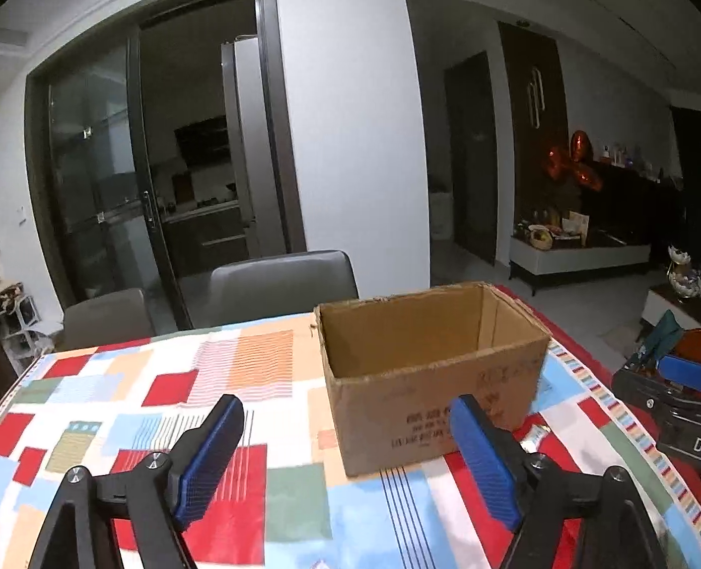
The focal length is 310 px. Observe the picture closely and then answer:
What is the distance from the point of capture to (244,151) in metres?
1.409

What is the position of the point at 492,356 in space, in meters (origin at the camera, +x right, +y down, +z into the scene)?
(0.130, 0.064, 0.256)

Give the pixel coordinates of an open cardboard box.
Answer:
(430, 376)

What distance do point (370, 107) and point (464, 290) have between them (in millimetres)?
1140

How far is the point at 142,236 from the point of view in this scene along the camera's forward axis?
1364 mm

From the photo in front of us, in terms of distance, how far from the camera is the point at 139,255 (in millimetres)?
1401

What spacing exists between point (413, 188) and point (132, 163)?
1414 millimetres

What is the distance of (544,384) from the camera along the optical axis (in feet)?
1.292

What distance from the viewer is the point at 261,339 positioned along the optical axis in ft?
1.976

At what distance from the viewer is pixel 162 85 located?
251.4 cm

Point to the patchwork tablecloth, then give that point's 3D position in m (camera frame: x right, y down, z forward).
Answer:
(292, 443), at (-0.075, 0.204, 0.356)

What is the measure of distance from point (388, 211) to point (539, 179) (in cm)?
170.6

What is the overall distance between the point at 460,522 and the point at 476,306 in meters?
0.281

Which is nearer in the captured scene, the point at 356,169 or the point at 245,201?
the point at 356,169

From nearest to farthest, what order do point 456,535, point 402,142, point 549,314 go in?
point 456,535 < point 402,142 < point 549,314

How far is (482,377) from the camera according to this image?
264 millimetres

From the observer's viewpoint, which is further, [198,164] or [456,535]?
[198,164]

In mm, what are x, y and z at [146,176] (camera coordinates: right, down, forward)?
(-1003, -567, 1231)

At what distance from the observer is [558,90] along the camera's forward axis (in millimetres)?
1846
